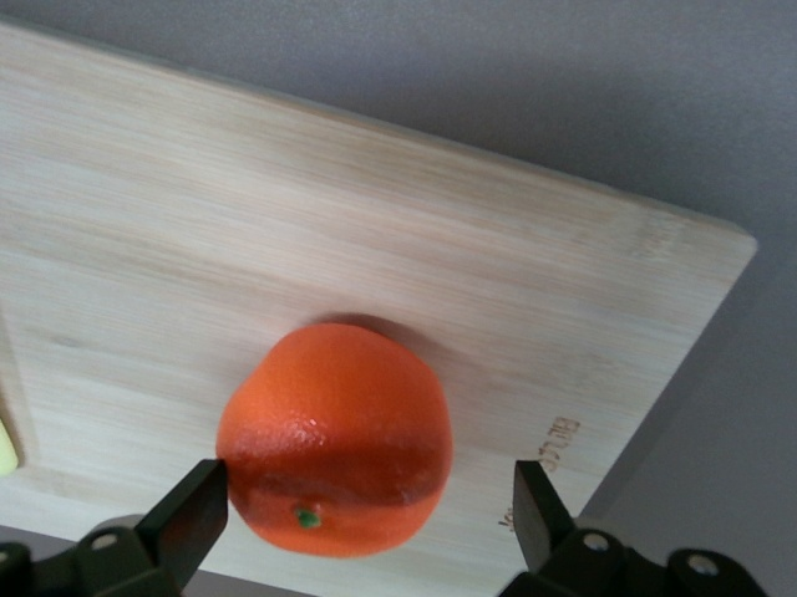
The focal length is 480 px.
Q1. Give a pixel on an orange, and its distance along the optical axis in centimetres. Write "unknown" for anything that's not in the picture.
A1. [334, 435], 13.3 cm

